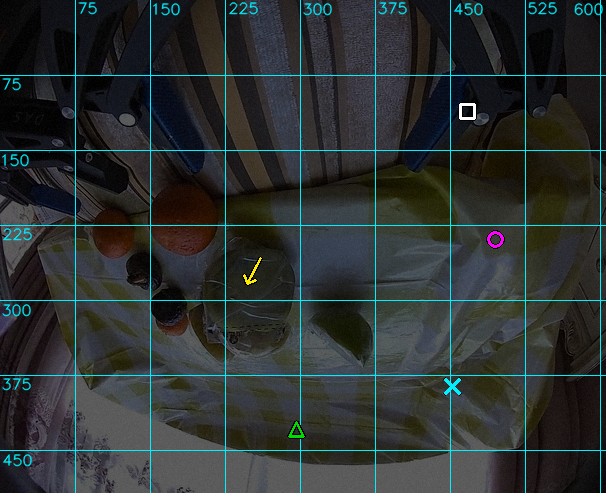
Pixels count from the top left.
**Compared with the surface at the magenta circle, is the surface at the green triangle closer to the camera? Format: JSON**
{"answer": false}

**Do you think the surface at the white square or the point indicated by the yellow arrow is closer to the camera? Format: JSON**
{"answer": "surface at the white square"}

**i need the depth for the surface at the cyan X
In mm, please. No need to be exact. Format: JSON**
{"answer_mm": 309}

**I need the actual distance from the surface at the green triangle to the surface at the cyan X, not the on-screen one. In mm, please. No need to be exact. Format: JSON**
{"answer_mm": 389}

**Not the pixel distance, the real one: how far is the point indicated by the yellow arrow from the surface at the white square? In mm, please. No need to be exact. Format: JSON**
{"answer_mm": 142}

